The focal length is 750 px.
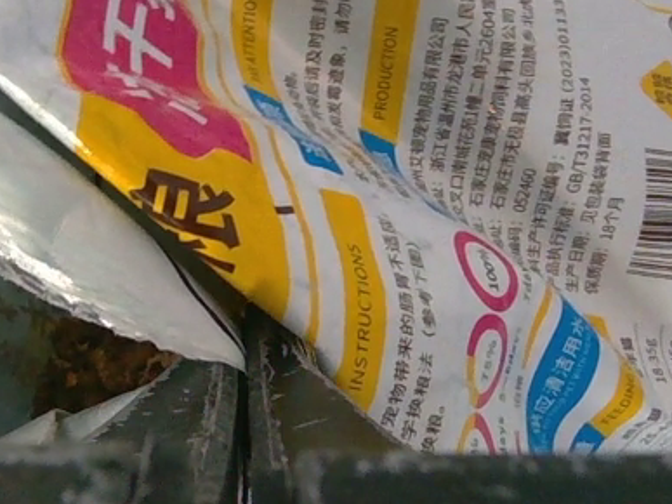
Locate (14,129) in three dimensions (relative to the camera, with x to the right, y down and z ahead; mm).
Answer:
(-49, -19, 108)

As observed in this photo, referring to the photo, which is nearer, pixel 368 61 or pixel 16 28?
pixel 16 28

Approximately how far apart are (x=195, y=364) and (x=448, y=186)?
0.094 metres

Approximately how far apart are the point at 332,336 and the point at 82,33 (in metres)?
0.066

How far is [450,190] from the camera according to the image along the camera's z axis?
18.0cm

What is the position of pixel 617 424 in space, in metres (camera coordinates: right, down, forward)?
(0.066, 0.041, 0.189)

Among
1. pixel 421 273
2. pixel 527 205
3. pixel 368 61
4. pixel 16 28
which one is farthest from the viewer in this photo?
pixel 527 205

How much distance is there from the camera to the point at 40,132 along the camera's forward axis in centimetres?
10.9

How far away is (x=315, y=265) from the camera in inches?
4.93

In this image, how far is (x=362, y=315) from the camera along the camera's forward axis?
0.129 metres

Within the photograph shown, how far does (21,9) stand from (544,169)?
0.423ft

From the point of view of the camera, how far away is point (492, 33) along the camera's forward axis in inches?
7.14

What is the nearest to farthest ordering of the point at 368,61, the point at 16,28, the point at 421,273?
the point at 16,28
the point at 421,273
the point at 368,61

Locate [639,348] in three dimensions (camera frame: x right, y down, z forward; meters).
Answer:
(0.076, 0.024, 0.200)

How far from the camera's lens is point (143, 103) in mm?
118

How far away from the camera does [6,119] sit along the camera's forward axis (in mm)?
108

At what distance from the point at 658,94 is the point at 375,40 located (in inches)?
3.42

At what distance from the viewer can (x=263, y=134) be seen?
0.135m

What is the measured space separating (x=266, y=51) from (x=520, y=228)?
0.255 feet

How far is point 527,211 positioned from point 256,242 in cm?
9.3

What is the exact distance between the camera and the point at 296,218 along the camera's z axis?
126mm

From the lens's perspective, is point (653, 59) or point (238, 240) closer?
point (238, 240)

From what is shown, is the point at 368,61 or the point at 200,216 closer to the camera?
the point at 200,216
